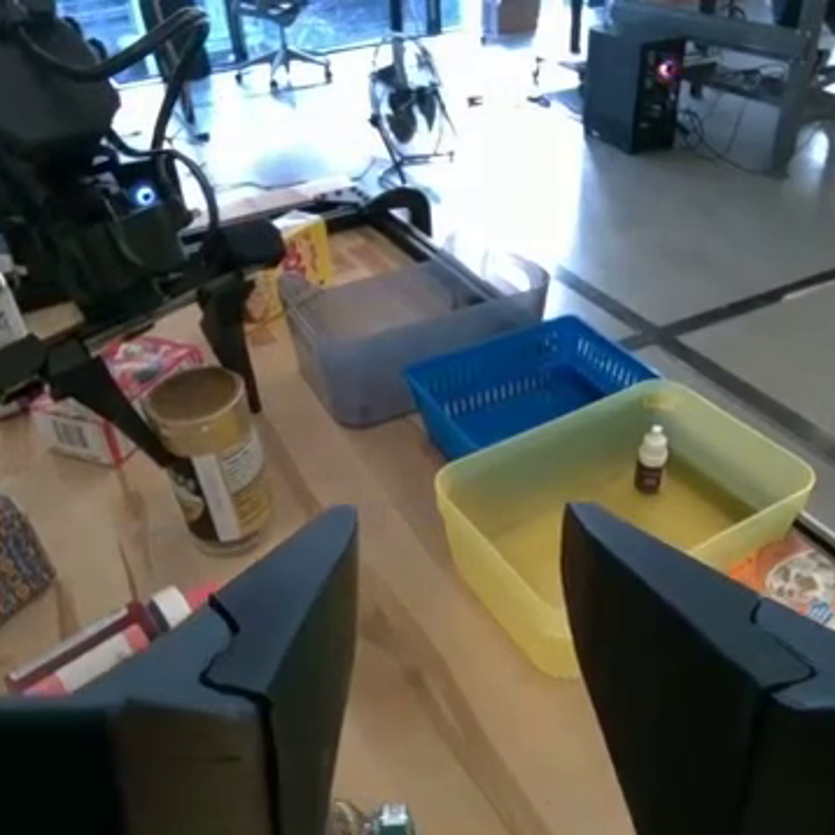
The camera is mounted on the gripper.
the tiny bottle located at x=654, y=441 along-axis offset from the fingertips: 351 millimeters
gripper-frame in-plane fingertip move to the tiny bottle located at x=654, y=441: right 149 millimeters and down 129 millimeters
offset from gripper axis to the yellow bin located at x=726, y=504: right 194 millimeters and down 165 millimeters
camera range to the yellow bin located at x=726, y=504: 480 millimeters
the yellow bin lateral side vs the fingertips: right
